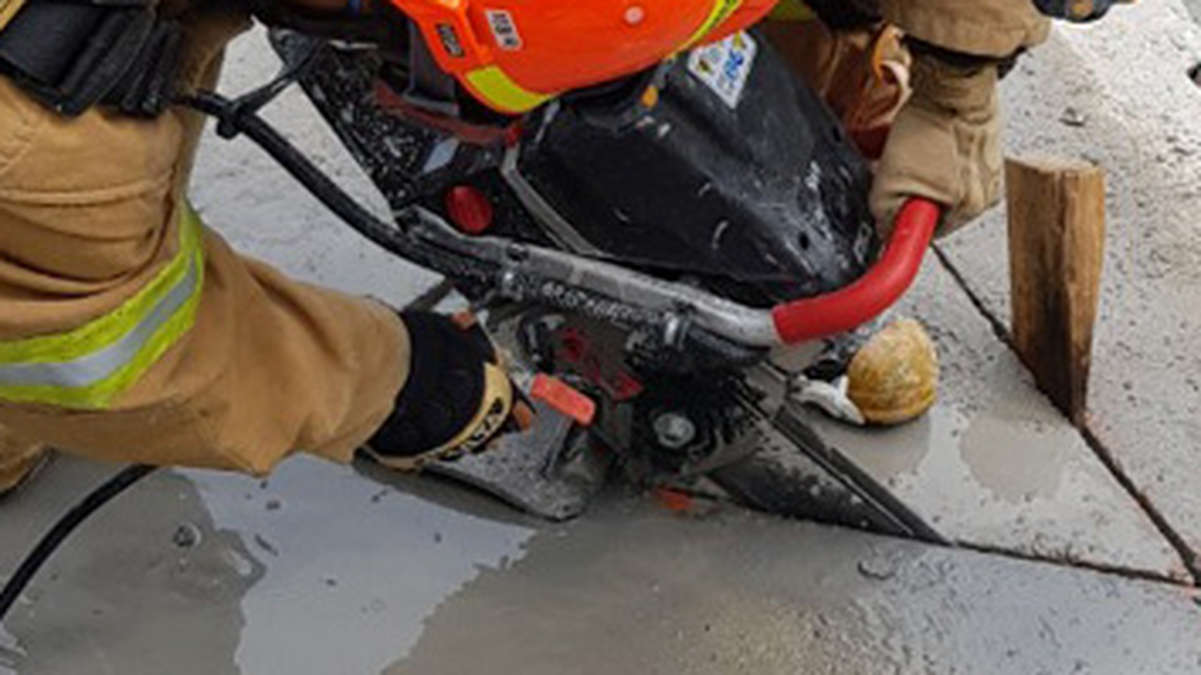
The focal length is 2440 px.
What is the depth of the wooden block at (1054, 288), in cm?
310.9
